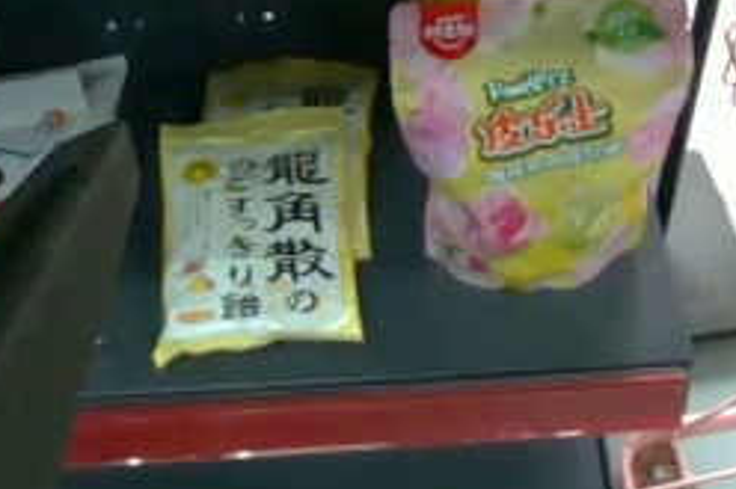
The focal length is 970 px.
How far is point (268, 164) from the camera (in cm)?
67.6
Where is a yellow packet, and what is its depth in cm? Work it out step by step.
Location: (259, 253)
Edge pixels: (164, 243), (344, 228)
Size in the image = sqrt((344 - 164)^2 + (243 - 228)^2) = 181 px
True size ≈ 11.9 cm
Depth = focal length * true size / size in the image = 970 * 11.9 / 181 = 63.8 cm
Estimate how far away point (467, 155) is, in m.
0.566
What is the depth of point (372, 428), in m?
0.608
